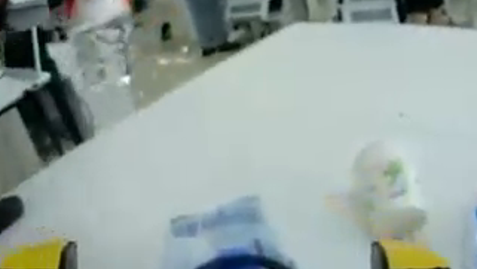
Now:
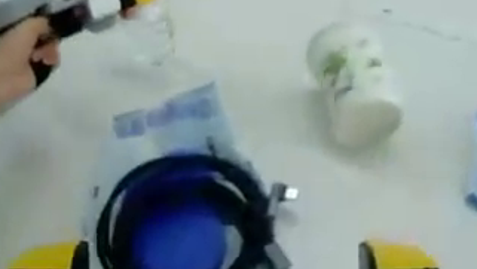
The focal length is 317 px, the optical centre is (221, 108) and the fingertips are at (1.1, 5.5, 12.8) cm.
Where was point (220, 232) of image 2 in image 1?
out of view
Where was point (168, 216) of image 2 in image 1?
out of view
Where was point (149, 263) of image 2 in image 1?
out of view
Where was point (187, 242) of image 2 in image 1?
out of view
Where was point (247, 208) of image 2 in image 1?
out of view
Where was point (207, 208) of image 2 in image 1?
out of view
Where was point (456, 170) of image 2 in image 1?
[457, 254]
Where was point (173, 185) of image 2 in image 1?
out of view
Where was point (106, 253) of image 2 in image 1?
out of view
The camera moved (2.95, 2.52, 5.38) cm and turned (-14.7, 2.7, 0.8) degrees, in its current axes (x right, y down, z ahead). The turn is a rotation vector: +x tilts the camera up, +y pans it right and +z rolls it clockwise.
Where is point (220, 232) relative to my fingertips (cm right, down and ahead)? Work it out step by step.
Same point in image 1: out of view, so can't triangulate
Depth by eye ≈ 18.6 cm
Right of the camera ≈ -0.1 cm
Down from the camera ≈ 7.7 cm
From the fingertips = (right, down, depth) − fingertips = (-0.1, 7.7, 18.6) − (1.1, 5.5, 12.8) = (-1.2, 2.2, 5.8) cm
Between the fingers? no
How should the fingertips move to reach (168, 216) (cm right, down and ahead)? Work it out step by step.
Same point in image 1: out of view, so can't triangulate
Depth by eye ≈ 19.1 cm
Right of the camera ≈ -3.4 cm
Down from the camera ≈ 6.8 cm
From the fingertips = (right, down, depth) − fingertips = (-3.4, 6.8, 19.1) − (1.1, 5.5, 12.8) = (-4.5, 1.3, 6.3) cm
Between the fingers? no
